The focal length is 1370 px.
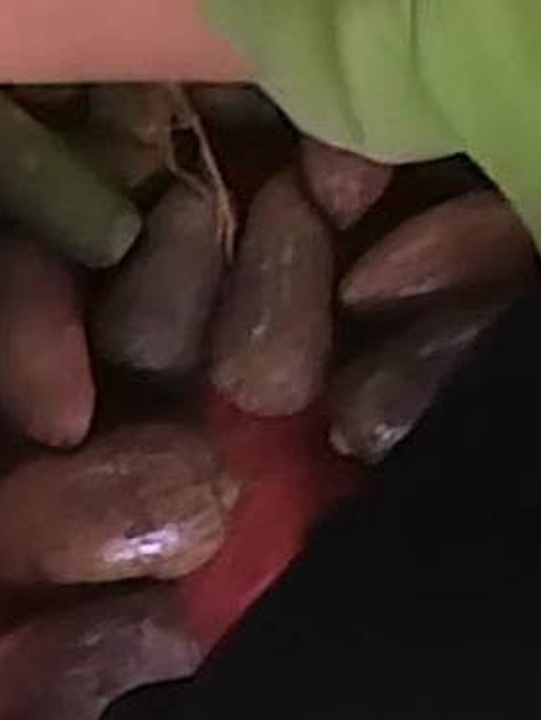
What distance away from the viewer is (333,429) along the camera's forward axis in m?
0.859

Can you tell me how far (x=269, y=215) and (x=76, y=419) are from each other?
18.4 centimetres

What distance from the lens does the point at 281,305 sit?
0.846 m

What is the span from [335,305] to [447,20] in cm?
57.2

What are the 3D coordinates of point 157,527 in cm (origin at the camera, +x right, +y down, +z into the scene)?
(-6.6, 9.8, 79.1)

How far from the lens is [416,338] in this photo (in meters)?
0.844

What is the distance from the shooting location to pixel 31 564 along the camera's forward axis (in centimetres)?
78.3

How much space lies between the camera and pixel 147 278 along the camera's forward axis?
0.854 m

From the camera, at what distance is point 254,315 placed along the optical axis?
0.852 meters

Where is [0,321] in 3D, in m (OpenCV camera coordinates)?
(-0.164, -0.023, 0.823)

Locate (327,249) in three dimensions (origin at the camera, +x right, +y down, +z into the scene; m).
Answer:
(0.034, -0.067, 0.837)

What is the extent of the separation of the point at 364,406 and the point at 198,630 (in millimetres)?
170

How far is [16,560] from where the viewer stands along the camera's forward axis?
0.784 metres

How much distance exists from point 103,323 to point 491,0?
576mm

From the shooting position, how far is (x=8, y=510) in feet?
2.617

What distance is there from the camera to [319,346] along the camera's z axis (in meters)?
0.869
